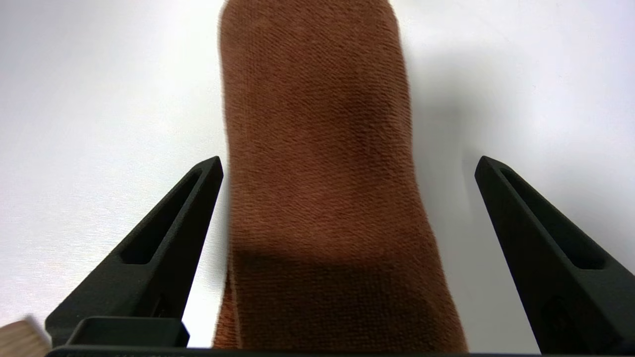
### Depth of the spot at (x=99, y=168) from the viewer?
5.8 inches.

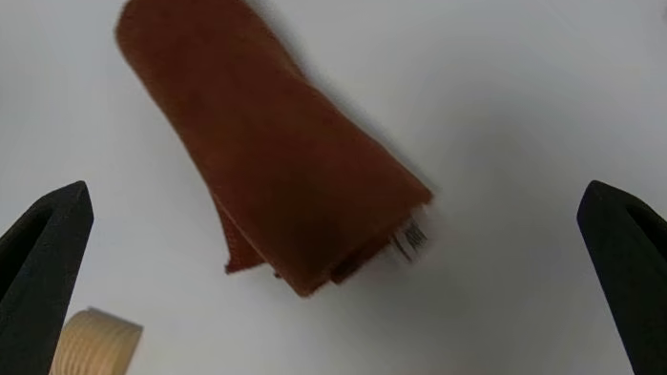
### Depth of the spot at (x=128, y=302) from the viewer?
11.8 inches.

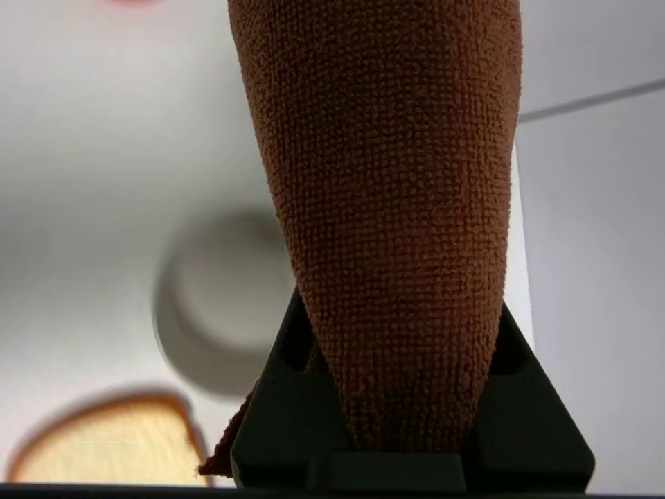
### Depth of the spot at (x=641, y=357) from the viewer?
15.3 inches.

